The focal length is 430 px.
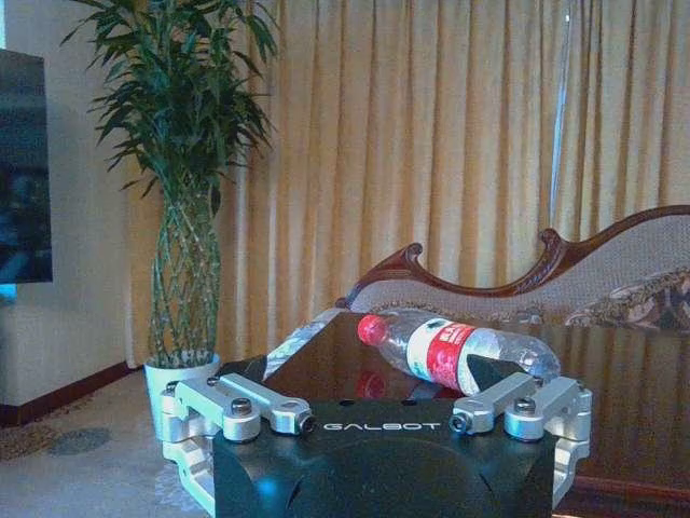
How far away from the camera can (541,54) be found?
2.193 m

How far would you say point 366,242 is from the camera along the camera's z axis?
95.63 inches

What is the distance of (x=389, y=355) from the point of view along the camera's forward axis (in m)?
0.435

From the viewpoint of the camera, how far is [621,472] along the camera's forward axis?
0.276 meters

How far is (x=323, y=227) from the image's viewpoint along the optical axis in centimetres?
246.5

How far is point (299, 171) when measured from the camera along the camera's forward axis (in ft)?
8.064

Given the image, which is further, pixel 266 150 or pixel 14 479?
pixel 266 150

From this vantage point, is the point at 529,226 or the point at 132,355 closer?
the point at 529,226

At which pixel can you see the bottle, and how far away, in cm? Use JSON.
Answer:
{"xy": [457, 350], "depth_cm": 37.4}

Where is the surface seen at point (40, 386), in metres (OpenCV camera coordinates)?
(-1.525, 0.608, 2.086)

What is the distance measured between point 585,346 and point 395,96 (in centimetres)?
206.8

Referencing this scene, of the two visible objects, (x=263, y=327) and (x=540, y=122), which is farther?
(x=263, y=327)

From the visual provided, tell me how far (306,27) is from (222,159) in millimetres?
1150

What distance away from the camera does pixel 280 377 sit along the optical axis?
410 mm

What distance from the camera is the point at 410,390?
1.287ft

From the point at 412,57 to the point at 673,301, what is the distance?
5.602 feet

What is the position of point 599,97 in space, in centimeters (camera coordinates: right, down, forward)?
(130.9, -86.5, 218.5)

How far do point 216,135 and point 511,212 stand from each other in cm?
153.1
